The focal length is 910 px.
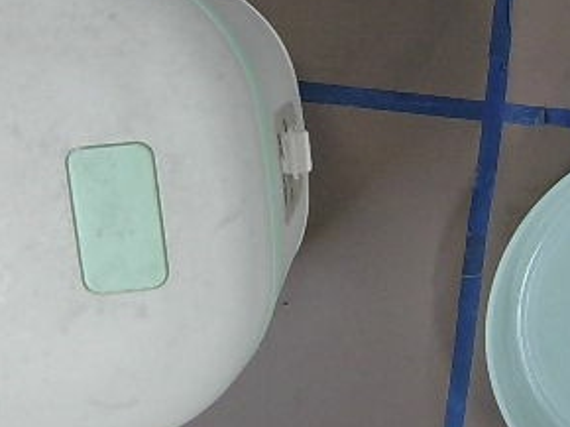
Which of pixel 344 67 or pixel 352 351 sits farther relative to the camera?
pixel 352 351

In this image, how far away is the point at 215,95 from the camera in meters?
0.28

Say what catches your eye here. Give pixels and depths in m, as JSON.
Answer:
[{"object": "cooker", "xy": [10, 209], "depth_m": 0.284}]

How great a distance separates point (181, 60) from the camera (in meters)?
0.27

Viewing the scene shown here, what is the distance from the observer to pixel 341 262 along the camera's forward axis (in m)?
0.47

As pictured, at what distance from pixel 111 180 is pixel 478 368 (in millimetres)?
261

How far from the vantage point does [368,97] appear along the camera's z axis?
1.475 feet

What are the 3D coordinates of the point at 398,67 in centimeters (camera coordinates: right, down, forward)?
(5.5, -7.2, 44.4)

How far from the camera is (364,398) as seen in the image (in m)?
0.48

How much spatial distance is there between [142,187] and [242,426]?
0.818 ft

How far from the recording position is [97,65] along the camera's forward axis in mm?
273

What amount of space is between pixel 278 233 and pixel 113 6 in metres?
0.09

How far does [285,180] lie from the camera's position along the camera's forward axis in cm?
34.4

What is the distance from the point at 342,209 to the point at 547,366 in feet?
0.43

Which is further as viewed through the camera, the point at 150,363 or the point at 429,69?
the point at 429,69

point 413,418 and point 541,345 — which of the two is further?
point 413,418

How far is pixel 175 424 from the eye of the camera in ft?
1.01

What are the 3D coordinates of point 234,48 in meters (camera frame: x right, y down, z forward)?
(-0.016, -0.053, 0.294)
